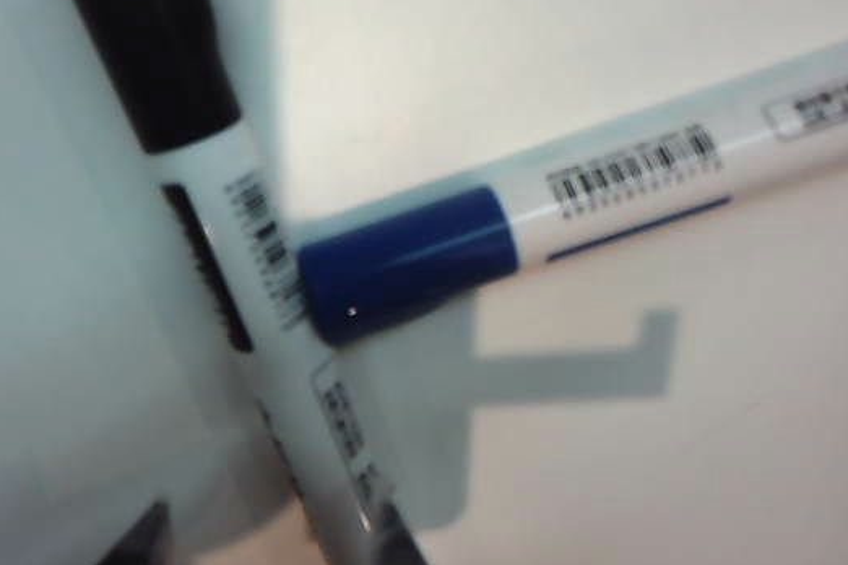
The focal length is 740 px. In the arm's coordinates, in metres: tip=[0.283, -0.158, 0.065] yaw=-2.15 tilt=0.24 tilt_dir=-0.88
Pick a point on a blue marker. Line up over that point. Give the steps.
Blue marker: pixel (661, 164)
Spot straight below the gripper: (277, 440)
Error right in the picture ≈ 0.056 m
Error up in the picture ≈ 0.044 m
Picture right, in the arm's axes = (cos(yaw), sin(yaw)) = (cos(-2.15), sin(-2.15)) = (-0.547, -0.837)
Picture up, in the arm's axes = (-sin(yaw), cos(yaw)) = (0.837, -0.547)
Move = error right * picture right + error up * picture up = 0.056 * (-0.547, -0.837) + 0.044 * (0.837, -0.547) = (0.006, -0.071) m
New position = tip + move = (0.283, -0.158) + (0.006, -0.071) = (0.289, -0.229) m
Length of the move = sqrt(0.006^2 + (-0.071)^2) = 0.071 m
Lined up already (within 0.02 m)? 0.071 >= 0.02, so no
